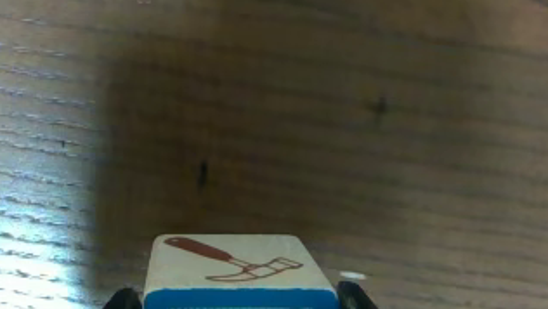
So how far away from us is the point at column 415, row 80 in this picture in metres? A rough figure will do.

0.12m

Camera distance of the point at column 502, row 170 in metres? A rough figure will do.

0.12m

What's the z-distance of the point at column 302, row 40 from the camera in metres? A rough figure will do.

0.11m

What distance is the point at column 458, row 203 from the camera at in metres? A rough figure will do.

0.12m

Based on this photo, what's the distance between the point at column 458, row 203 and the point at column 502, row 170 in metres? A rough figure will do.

0.01m

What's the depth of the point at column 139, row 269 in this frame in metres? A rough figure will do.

0.11m

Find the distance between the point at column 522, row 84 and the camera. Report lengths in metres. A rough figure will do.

0.12m

